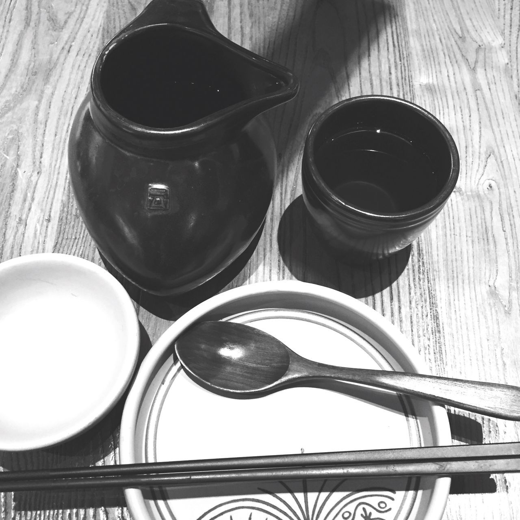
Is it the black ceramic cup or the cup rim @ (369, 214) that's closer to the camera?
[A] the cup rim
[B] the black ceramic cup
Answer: [A]
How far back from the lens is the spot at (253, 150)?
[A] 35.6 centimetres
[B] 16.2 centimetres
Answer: [A]
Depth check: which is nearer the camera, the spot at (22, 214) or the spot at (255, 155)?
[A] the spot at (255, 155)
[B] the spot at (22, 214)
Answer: [A]
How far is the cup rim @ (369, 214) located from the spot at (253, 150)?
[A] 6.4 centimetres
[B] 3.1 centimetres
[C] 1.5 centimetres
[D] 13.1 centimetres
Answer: [A]
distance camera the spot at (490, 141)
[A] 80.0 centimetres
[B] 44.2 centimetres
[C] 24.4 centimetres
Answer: [B]
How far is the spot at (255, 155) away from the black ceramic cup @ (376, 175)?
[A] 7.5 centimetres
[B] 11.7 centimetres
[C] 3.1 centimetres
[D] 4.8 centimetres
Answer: [A]
